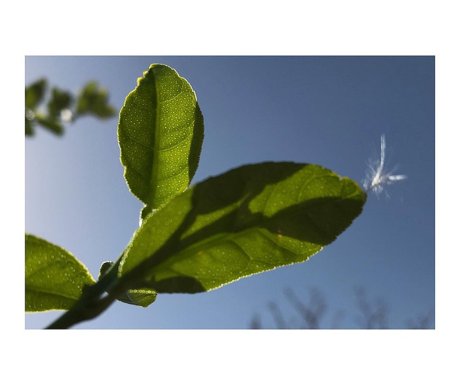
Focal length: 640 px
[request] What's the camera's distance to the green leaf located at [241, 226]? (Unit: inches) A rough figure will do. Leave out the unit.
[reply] 5
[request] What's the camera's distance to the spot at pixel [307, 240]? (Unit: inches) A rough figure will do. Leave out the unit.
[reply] 5
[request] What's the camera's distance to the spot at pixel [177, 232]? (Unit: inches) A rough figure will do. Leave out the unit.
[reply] 5
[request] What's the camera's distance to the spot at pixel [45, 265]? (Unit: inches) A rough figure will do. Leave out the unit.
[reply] 5
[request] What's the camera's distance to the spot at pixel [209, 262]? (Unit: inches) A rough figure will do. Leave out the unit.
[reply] 5
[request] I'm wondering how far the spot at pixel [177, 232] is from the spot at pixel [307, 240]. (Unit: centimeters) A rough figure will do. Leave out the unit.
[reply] 3
